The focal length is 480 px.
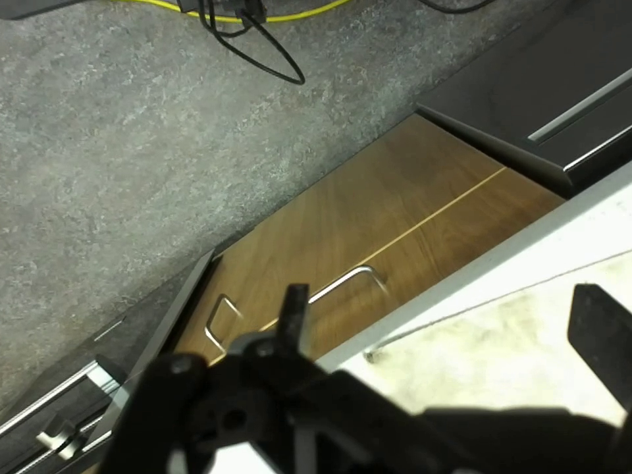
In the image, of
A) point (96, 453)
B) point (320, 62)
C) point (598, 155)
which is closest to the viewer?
point (598, 155)

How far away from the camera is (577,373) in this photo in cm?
37.0

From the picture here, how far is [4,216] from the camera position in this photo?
4.447 feet

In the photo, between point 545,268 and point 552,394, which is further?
point 552,394

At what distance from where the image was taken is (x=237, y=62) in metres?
1.182

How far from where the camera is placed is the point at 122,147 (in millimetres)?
1270

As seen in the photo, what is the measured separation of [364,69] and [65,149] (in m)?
0.789

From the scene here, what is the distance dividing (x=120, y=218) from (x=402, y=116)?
2.622 ft

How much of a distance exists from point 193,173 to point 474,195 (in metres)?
0.923

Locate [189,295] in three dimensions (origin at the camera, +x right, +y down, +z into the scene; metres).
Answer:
(-0.241, 0.113, 0.938)

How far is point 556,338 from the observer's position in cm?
36.0

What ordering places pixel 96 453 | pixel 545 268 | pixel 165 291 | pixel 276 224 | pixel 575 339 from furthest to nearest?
pixel 165 291
pixel 276 224
pixel 96 453
pixel 545 268
pixel 575 339

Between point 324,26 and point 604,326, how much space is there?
1.138m

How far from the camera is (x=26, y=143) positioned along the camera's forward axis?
128.2 cm

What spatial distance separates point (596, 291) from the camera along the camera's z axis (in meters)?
0.141

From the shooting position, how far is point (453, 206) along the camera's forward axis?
1.715 feet

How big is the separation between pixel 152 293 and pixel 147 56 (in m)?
0.642

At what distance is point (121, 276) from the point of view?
1401 millimetres

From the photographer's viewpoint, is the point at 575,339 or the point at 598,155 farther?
the point at 598,155

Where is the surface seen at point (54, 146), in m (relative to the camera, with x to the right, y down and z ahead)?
(-0.667, -0.232, 1.280)

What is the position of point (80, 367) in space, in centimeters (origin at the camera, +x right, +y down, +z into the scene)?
(-36.1, 20.1, 76.7)

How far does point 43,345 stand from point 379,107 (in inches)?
47.67

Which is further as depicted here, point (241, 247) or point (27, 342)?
point (27, 342)
